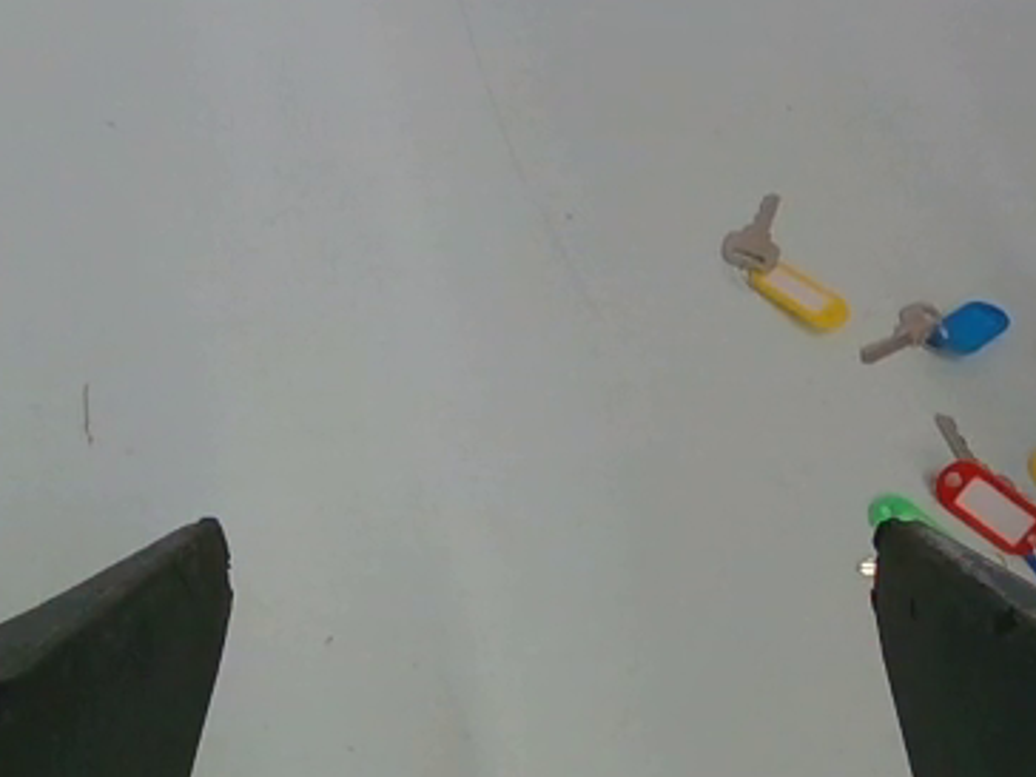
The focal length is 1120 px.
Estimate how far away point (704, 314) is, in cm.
48.4
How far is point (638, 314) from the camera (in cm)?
47.5
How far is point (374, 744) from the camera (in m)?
0.36
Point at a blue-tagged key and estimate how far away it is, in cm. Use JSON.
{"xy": [977, 325], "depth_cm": 50.1}
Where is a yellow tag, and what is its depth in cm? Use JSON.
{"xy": [786, 286], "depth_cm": 49.3}
